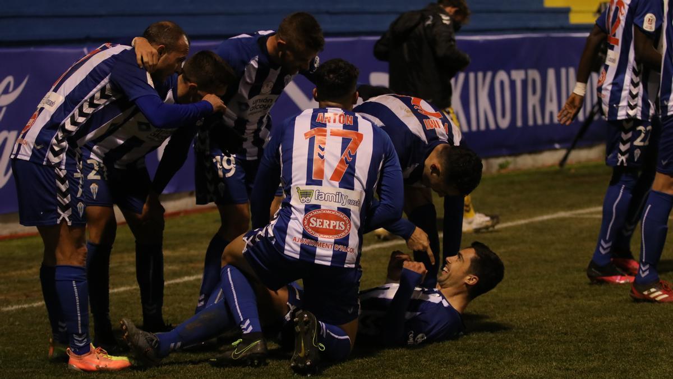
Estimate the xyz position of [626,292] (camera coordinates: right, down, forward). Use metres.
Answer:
(1.89, 0.67, 13.03)

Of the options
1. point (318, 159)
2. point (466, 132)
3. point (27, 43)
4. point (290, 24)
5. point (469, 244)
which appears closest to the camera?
point (318, 159)

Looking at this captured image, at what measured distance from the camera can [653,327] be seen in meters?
11.0

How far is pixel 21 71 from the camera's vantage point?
18937 mm

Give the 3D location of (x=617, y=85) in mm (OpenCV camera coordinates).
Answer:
(1868, -693, 13250)

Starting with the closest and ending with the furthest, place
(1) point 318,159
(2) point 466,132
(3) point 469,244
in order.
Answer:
(1) point 318,159
(3) point 469,244
(2) point 466,132

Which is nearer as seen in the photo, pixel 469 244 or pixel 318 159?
pixel 318 159

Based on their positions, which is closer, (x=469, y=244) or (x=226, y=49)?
(x=226, y=49)

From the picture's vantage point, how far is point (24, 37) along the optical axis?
21.3 metres

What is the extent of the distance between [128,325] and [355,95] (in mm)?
2063

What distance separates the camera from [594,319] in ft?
37.8

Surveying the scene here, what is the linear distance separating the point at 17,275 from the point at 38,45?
5845 mm

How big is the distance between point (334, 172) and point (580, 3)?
2681cm

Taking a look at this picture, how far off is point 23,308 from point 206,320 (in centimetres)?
395

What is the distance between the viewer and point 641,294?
483 inches

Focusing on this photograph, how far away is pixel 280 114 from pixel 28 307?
31.4 feet

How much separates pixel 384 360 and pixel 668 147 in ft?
10.6

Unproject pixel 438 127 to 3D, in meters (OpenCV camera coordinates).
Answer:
(0.56, -0.34, 10.89)

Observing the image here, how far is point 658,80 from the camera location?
13148 millimetres

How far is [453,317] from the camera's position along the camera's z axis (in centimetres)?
1060

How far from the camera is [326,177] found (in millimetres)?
9344

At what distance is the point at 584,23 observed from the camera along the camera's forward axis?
3506 centimetres

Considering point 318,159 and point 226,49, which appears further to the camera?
point 226,49
